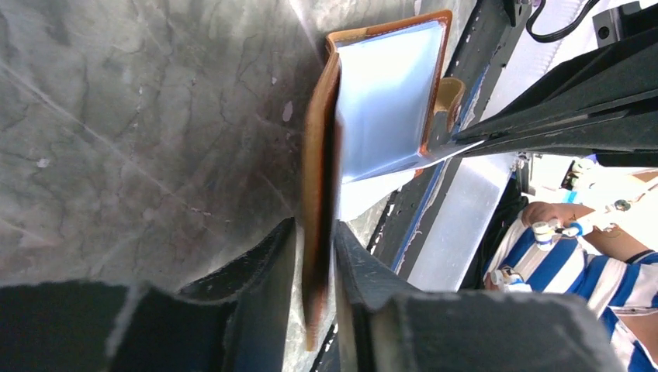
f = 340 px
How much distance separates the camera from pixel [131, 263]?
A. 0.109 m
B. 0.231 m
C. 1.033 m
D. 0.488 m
A
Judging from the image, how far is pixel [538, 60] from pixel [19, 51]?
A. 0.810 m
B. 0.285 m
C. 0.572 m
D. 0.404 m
C
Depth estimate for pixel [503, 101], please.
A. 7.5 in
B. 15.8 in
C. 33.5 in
B
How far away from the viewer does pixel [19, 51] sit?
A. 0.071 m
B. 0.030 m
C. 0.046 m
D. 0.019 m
A
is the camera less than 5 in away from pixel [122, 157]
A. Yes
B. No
A
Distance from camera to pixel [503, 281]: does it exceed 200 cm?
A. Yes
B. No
B
